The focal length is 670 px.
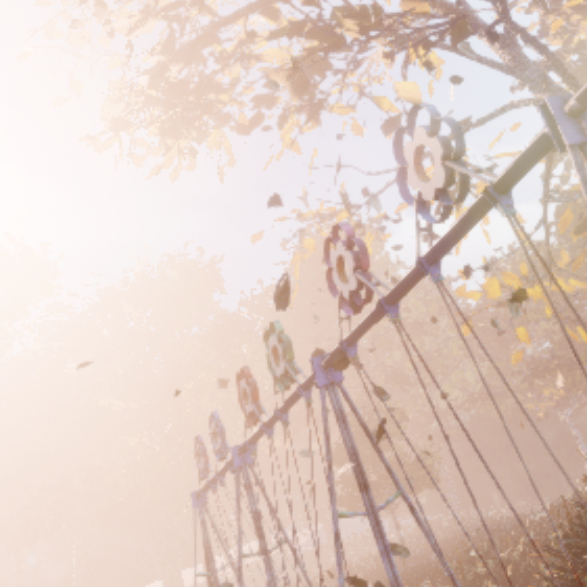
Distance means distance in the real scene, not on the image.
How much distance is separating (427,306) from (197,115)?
126ft

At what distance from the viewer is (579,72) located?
1706 inches

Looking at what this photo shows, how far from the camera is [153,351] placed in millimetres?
76076

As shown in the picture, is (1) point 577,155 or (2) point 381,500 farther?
(2) point 381,500

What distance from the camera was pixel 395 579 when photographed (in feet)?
30.5

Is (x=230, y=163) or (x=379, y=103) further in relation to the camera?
(x=230, y=163)

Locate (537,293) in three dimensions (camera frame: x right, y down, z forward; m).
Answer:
(9.14, -0.25, 25.57)

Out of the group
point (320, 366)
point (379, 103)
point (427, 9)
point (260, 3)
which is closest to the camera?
point (320, 366)

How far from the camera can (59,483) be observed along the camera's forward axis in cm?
6250

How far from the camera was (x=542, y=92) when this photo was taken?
64.2 ft

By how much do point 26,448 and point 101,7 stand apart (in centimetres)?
5448

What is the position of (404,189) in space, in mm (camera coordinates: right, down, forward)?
(1189, -1174, 7125)

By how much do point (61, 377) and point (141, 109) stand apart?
50769 millimetres

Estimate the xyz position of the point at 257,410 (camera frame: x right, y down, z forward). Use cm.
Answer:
(-70, 208, 1364)

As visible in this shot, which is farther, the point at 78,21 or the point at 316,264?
the point at 316,264

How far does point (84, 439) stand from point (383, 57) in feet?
180

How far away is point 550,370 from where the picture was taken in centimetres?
4924

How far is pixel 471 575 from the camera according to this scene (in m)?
24.7

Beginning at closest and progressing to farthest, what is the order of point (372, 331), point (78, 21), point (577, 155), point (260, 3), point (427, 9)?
point (577, 155) < point (427, 9) < point (78, 21) < point (260, 3) < point (372, 331)

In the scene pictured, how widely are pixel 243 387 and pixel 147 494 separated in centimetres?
6303

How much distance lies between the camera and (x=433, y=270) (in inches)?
272

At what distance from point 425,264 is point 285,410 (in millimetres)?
5752

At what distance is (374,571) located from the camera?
44.6 m
